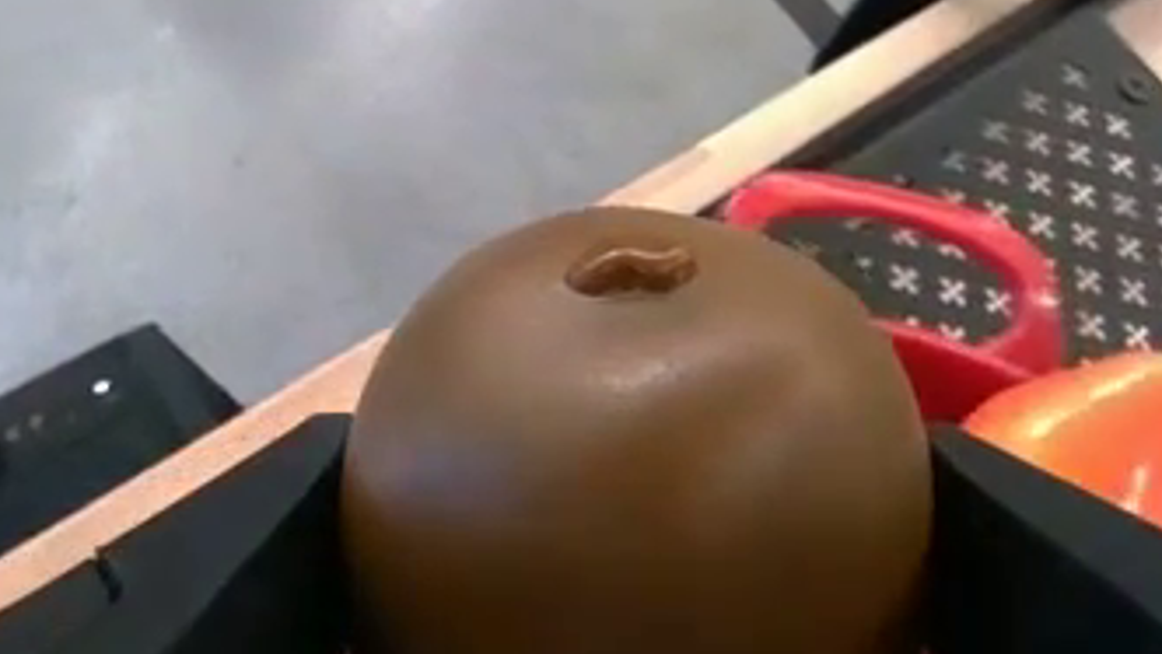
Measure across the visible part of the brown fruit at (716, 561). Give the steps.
Physical span: about 4.6 cm
Edges: (348, 561), (925, 561)
Span in the image = 925 - 348 = 577 px
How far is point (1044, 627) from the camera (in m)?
0.082
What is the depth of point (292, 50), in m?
1.379
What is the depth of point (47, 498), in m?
0.620
